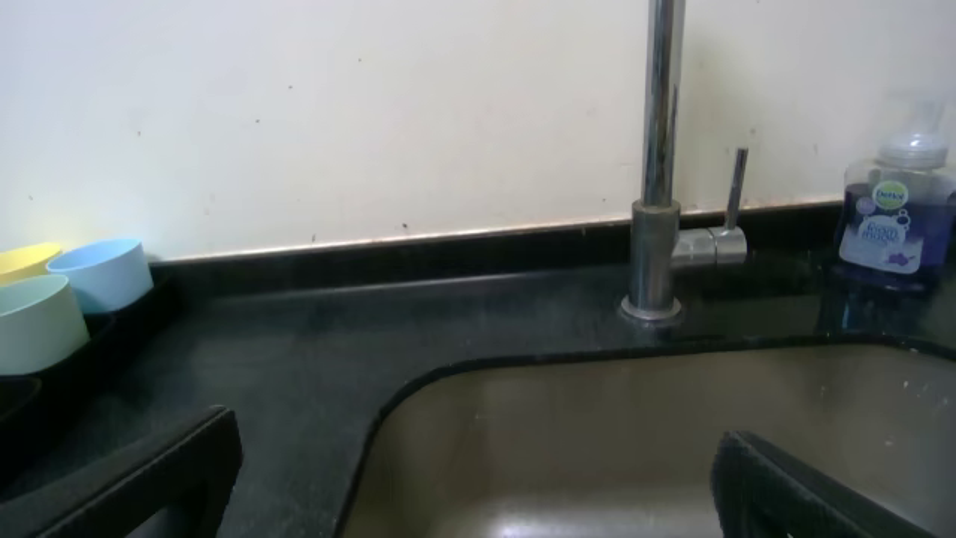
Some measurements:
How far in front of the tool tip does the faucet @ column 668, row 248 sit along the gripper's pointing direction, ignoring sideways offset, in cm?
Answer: 28.0 centimetres forward.
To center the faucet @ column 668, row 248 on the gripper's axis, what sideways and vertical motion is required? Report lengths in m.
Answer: Move 0.145 metres right and 0.088 metres down.
